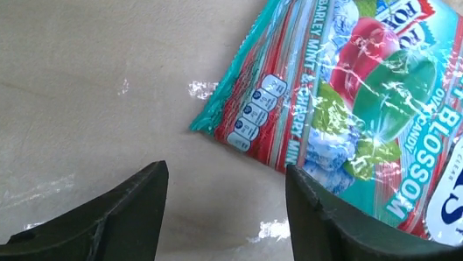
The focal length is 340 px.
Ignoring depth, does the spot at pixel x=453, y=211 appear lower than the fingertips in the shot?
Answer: Yes.
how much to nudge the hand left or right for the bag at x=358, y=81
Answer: For the bag: 0.063 meters to the right.
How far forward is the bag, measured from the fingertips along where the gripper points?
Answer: Close to 0.041 meters.
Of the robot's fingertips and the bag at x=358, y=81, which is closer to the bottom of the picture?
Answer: The robot's fingertips are closer to the bottom edge than the bag at x=358, y=81.
